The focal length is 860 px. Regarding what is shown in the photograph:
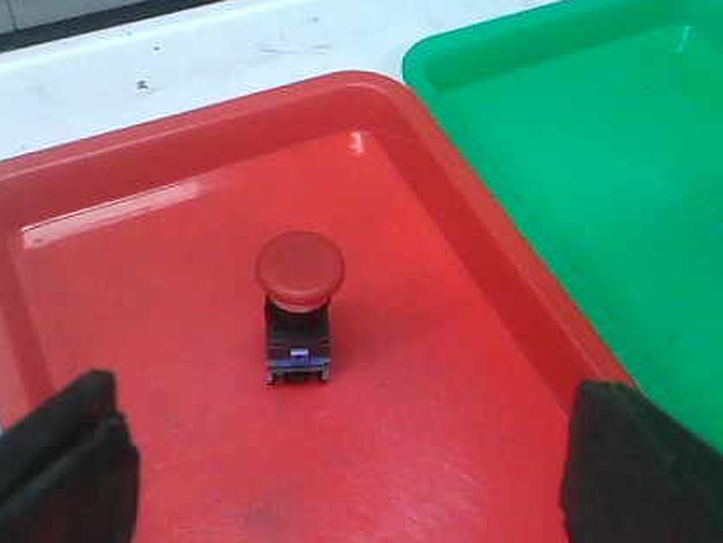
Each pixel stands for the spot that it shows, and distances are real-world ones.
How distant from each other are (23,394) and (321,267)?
138 mm

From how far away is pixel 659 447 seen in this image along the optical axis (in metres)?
0.090

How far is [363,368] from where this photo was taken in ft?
1.375

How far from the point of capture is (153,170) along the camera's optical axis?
47.1cm

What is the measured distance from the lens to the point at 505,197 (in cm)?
46.3

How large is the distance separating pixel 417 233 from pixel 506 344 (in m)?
0.081

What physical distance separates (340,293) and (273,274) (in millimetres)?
90

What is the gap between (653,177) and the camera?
51.4 centimetres

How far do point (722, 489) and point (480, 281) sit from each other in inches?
14.59

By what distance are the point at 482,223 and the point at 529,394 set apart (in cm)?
9.2

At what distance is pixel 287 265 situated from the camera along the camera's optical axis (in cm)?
36.2

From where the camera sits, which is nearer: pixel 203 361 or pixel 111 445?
pixel 111 445

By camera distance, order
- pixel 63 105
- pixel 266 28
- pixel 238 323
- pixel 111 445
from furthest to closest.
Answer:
1. pixel 266 28
2. pixel 63 105
3. pixel 238 323
4. pixel 111 445

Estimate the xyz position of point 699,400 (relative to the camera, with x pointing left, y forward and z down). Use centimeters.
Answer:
(-16.5, 42.6, 6.3)

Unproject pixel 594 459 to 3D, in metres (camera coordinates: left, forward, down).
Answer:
(-0.028, 0.104, 0.023)

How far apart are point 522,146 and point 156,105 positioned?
0.224 m

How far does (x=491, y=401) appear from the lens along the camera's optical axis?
414 millimetres

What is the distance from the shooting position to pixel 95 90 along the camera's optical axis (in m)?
0.523

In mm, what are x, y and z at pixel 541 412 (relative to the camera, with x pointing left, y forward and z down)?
(-86, 413, 67)

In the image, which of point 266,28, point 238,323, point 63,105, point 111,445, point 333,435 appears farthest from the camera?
point 266,28

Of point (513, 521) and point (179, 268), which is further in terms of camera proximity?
point (179, 268)

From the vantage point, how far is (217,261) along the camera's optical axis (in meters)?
0.451
